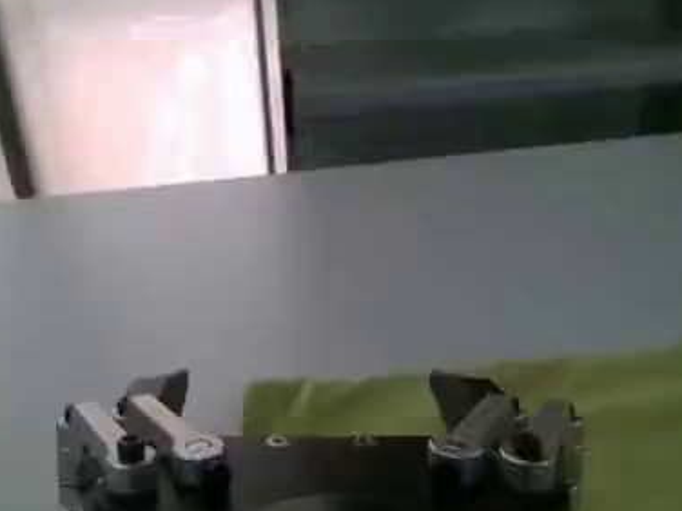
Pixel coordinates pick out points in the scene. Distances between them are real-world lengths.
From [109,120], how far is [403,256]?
1393 mm

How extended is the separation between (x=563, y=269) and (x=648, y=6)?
1355 millimetres

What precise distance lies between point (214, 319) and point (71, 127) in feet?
4.733

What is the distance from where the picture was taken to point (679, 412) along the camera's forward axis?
0.827ft

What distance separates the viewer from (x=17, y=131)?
150.6cm

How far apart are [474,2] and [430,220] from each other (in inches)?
43.64

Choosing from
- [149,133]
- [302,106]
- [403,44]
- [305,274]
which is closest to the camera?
[305,274]

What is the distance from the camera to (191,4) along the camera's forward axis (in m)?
1.429

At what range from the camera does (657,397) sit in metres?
0.259

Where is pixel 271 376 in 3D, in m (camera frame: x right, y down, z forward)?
(-0.032, 0.055, 0.273)

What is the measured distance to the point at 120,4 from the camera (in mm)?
1412

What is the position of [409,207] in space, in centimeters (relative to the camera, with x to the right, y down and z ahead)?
(4.7, -3.4, 43.1)

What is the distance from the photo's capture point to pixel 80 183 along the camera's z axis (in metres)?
1.608

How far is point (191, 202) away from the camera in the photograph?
452mm

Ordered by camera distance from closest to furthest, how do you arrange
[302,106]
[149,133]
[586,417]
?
[586,417], [302,106], [149,133]

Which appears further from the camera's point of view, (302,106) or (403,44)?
(403,44)

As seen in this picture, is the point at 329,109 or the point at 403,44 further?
the point at 403,44

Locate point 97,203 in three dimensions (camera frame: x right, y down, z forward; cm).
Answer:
(-19.3, -4.1, 45.4)

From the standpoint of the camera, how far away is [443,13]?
53.08 inches

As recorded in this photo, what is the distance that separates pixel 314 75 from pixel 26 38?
832mm

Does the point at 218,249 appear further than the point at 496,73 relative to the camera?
No

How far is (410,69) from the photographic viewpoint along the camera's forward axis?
3.654 ft

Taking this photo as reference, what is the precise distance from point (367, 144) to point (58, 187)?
877 millimetres
